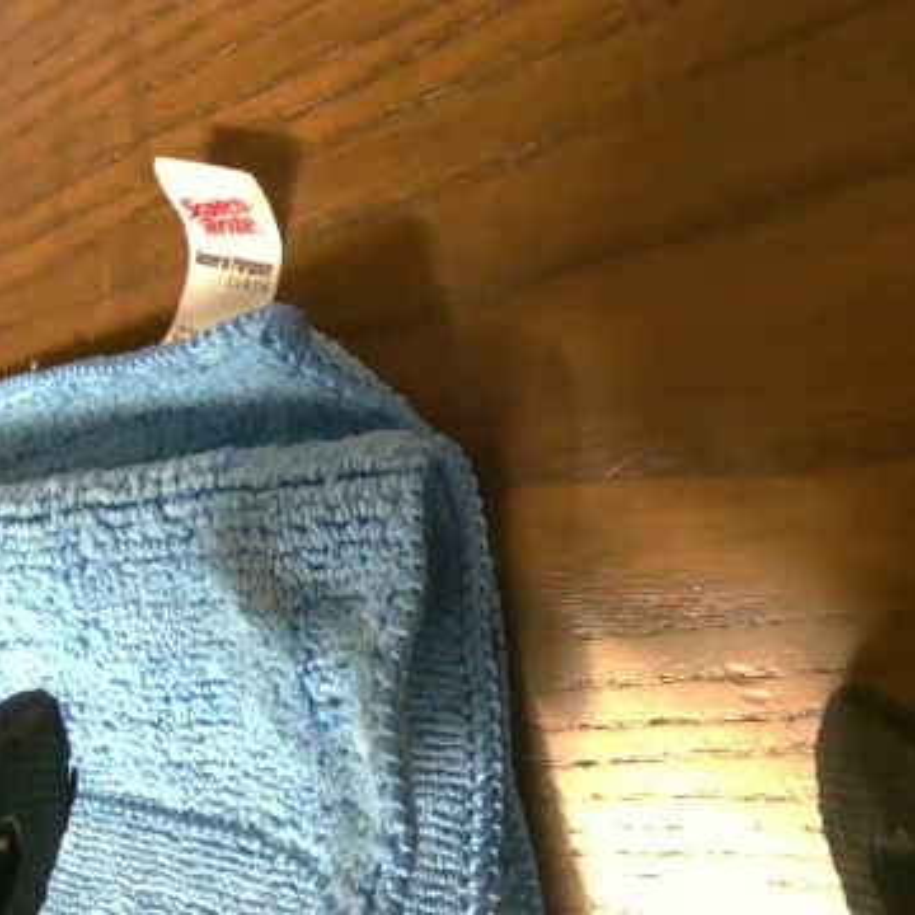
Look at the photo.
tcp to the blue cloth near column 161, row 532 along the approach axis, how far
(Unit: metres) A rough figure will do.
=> 0.03
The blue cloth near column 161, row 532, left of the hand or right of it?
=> left
